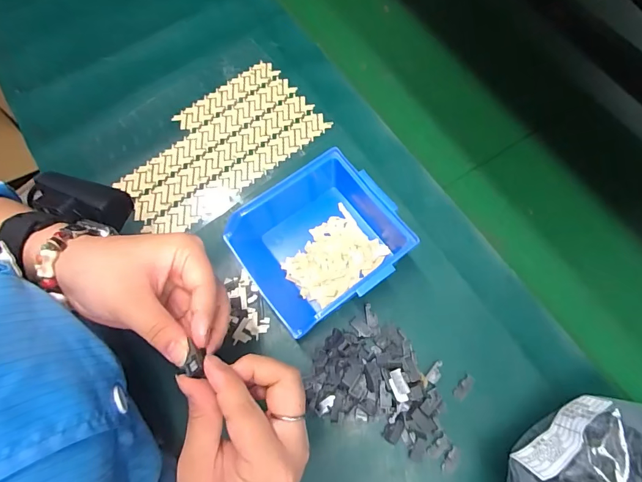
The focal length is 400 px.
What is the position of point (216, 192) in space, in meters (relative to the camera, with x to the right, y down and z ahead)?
(-0.114, -0.052, 0.432)

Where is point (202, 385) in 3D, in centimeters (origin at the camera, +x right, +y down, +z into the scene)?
(-6.9, 8.3, 22.9)

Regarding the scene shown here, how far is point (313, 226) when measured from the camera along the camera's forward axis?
1.356ft

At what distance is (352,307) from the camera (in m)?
0.386

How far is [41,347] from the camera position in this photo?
22.3 cm

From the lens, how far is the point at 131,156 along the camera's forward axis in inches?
17.84

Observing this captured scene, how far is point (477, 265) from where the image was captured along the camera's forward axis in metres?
0.390

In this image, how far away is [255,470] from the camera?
206 millimetres

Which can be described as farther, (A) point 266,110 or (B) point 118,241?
(A) point 266,110

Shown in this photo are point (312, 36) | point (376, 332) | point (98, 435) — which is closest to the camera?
point (98, 435)

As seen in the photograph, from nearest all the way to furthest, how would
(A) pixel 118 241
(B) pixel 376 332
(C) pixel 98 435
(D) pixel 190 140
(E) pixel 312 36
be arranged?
(C) pixel 98 435 → (A) pixel 118 241 → (B) pixel 376 332 → (D) pixel 190 140 → (E) pixel 312 36

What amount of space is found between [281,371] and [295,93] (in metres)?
0.345

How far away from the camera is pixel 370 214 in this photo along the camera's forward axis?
0.414 m

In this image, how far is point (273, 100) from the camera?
1.551 ft

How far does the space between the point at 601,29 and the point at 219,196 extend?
0.527 m

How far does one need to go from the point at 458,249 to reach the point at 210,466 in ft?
0.960

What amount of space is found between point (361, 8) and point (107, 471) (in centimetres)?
56.3

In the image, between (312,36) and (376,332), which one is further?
(312,36)

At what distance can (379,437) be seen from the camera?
0.347 meters

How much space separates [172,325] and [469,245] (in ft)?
0.947

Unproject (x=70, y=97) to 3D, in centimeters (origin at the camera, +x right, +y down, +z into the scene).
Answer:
(-30.3, -17.3, 48.0)

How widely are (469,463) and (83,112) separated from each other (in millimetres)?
554

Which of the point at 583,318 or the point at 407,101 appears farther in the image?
the point at 407,101
